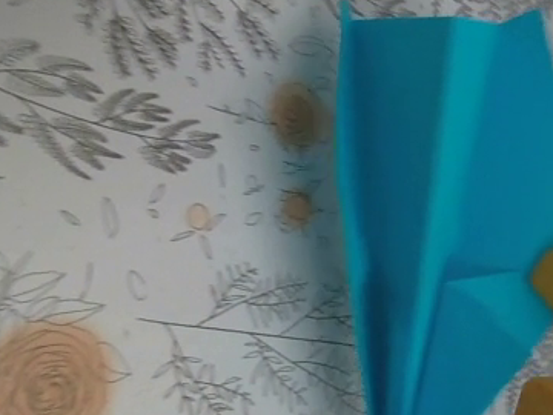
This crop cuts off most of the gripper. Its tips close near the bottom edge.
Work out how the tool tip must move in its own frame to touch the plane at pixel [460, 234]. right 8.8 centimetres; down 3.7 centimetres; forward 12.0 centimetres
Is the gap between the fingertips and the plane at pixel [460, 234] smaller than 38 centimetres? yes
